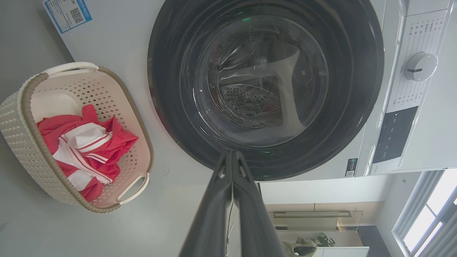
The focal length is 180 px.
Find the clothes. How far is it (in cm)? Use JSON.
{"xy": [118, 137], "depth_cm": 36.3}
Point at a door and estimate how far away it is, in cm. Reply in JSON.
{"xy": [171, 117], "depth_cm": 39.2}
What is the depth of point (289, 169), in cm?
40.8
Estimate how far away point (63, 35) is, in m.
0.36
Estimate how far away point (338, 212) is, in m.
2.79
